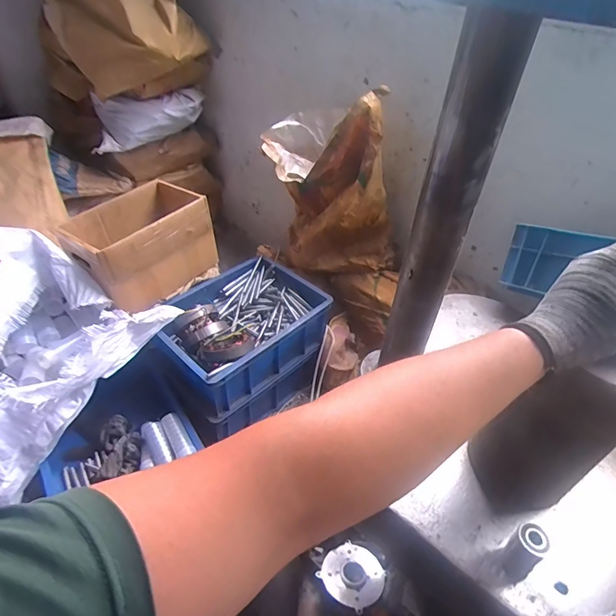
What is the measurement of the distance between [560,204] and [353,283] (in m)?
0.552

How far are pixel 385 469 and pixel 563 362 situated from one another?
0.194m

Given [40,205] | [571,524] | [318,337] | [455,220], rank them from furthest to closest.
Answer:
[40,205]
[318,337]
[571,524]
[455,220]

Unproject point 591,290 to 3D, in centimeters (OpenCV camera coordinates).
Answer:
(24.3, -1.5, 34.8)

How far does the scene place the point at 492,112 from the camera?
0.393 meters

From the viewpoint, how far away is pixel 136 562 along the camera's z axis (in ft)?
0.660

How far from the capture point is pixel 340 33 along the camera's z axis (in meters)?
1.112

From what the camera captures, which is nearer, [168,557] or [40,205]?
[168,557]

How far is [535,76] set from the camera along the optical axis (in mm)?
841

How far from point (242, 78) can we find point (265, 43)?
0.166 metres

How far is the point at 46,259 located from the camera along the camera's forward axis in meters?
0.902

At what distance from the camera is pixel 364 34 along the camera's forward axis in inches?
42.08

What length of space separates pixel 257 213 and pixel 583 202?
3.759ft

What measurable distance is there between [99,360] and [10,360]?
0.232 meters

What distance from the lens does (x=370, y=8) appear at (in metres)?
1.028

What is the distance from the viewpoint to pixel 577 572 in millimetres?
488

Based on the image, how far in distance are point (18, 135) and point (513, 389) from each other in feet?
5.164

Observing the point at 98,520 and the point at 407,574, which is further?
the point at 407,574

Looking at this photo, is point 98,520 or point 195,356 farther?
point 195,356

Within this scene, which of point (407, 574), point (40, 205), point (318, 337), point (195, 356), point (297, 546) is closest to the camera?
point (297, 546)

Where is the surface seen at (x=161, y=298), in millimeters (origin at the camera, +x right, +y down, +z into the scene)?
(-381, -24, 1052)

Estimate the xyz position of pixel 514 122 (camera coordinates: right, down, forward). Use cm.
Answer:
(45.9, -41.2, 90.2)

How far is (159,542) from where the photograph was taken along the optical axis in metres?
0.206
